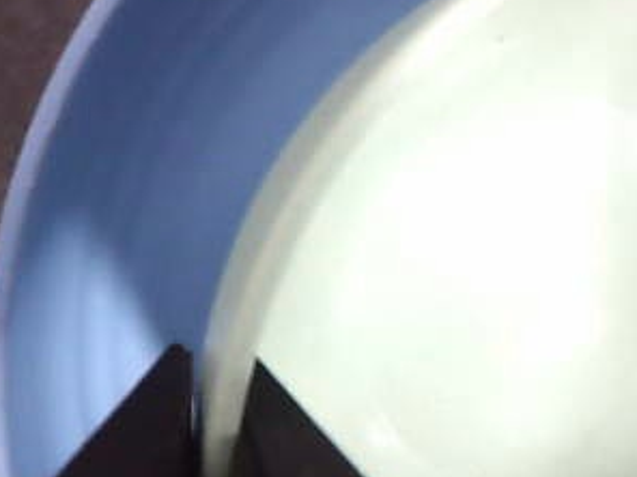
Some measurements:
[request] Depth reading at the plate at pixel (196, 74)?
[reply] ~0.157 m
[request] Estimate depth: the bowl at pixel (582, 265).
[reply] ~0.150 m
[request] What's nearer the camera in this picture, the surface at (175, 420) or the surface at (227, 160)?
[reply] the surface at (175, 420)
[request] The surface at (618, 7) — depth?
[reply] ~0.129 m
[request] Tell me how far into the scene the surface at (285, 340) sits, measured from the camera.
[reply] ~0.127 m
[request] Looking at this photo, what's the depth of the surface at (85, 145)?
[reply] ~0.147 m
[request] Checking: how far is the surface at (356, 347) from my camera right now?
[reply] ~0.137 m
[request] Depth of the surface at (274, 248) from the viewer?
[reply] ~0.096 m
